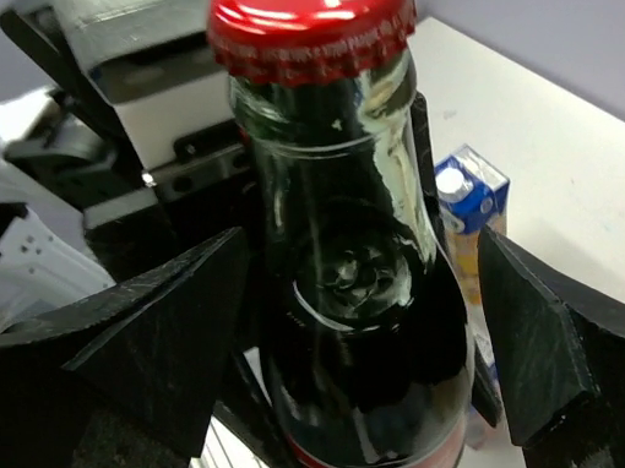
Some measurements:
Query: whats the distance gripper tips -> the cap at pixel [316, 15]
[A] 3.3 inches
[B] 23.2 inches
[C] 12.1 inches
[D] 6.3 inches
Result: A
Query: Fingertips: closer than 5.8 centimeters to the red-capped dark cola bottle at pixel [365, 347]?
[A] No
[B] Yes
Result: B
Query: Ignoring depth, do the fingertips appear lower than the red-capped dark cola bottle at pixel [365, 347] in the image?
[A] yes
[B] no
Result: B
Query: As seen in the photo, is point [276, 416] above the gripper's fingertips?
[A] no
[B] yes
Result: A
